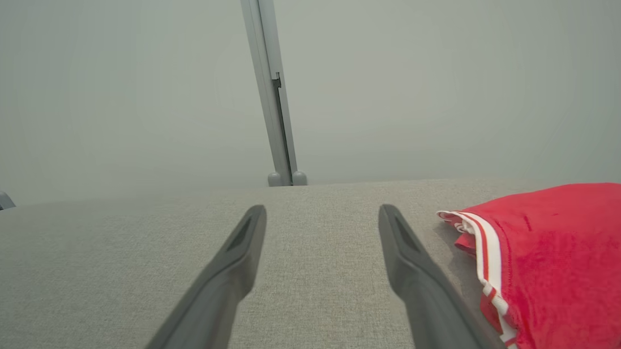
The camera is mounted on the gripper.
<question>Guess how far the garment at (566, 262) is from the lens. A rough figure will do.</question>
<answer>around 20 cm</answer>
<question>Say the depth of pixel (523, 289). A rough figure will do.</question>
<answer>around 19 cm</answer>
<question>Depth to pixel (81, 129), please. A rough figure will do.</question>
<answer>around 81 cm</answer>
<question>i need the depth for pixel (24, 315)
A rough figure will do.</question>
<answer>around 26 cm</answer>
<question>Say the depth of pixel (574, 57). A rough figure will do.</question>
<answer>around 58 cm</answer>
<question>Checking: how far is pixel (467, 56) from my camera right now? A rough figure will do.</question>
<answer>around 61 cm</answer>
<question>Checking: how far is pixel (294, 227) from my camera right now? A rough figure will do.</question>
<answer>around 35 cm</answer>
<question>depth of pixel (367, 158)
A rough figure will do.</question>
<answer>around 75 cm</answer>
